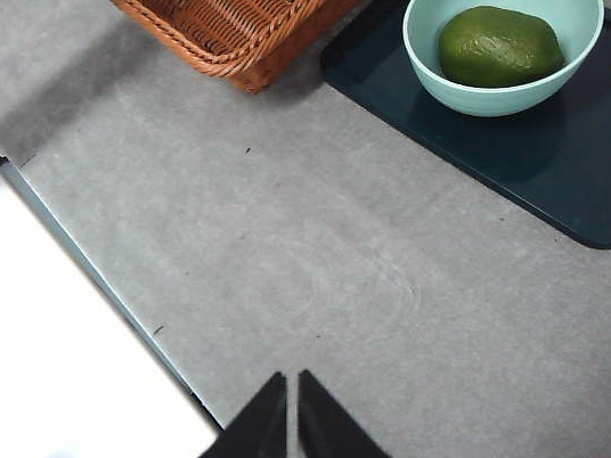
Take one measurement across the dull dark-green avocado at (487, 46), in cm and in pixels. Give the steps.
True span: about 8.0 cm
Opposite edges: (436, 41), (562, 54)
Span in pixels = sqrt((562 - 436)^2 + (54 - 41)^2) = 127 px
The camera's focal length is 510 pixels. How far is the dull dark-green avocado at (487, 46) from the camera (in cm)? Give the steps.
Depth = focal length * true span / span in pixels = 510 * 8.0 / 127 = 32.1 cm
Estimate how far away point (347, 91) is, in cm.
40.4
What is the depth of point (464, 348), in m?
0.313
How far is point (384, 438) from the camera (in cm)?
30.5
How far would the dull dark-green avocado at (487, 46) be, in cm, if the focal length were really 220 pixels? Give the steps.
Depth = focal length * true span / span in pixels = 220 * 8.0 / 127 = 13.9 cm
